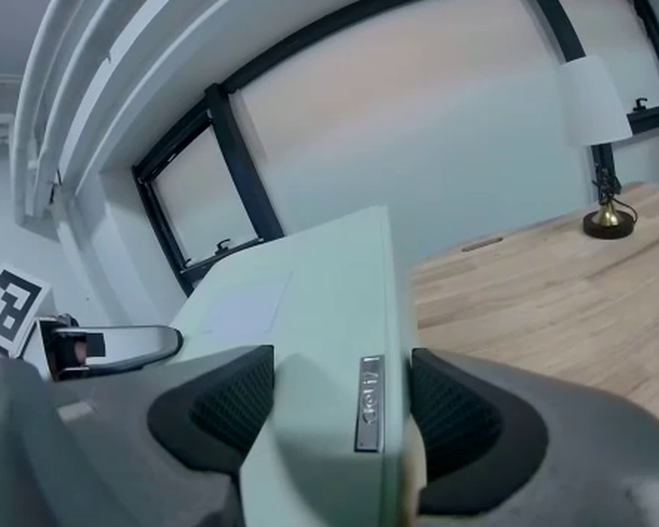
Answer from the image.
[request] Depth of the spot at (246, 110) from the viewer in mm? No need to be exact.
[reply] Around 919 mm.
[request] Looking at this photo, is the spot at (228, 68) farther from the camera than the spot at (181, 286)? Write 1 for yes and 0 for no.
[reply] 0
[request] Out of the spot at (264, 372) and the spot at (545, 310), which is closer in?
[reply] The spot at (264, 372).
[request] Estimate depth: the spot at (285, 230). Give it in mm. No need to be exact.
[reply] Around 1121 mm.
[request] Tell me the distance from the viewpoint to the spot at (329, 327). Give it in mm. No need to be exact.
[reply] Around 112 mm.
